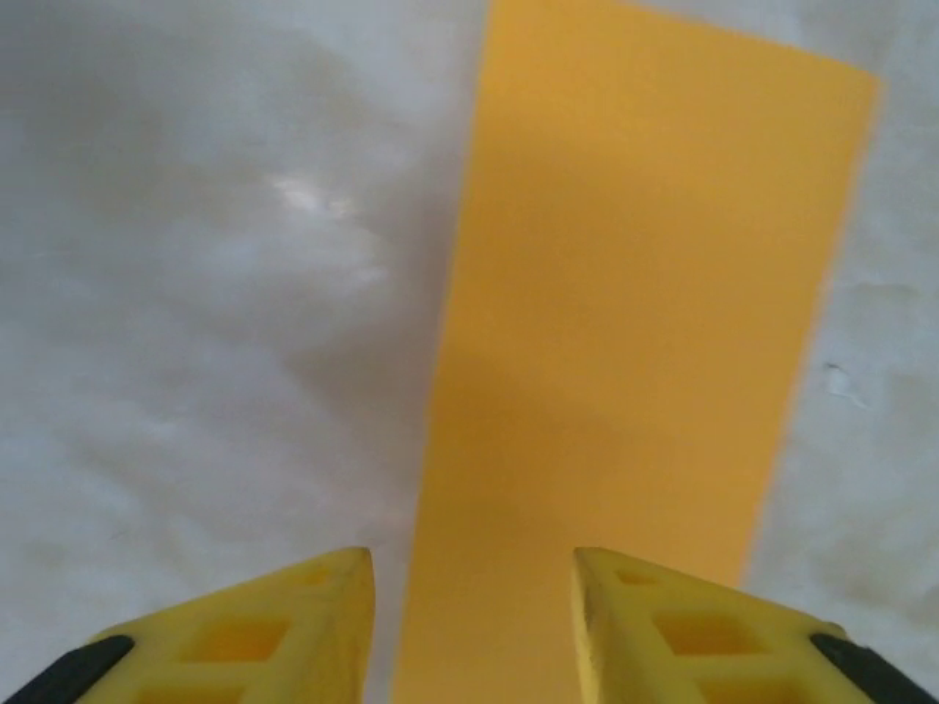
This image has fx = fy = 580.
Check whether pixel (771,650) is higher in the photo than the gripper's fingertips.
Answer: no
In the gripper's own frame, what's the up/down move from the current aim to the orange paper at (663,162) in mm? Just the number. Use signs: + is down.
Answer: -55
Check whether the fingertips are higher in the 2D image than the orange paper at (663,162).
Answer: no
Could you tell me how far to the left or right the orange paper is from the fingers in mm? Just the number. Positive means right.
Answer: 47
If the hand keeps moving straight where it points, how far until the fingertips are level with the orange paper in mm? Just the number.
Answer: 78
